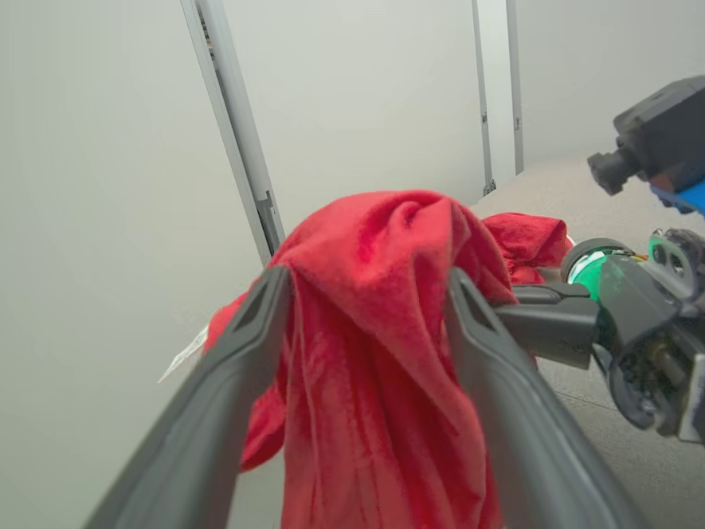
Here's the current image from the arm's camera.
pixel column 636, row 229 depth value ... 58 cm
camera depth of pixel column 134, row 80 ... 59 cm
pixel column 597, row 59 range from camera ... 108 cm
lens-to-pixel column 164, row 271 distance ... 67 cm
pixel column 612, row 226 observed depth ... 60 cm
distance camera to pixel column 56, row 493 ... 58 cm
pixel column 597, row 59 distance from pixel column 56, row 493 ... 158 cm
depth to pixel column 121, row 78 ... 57 cm
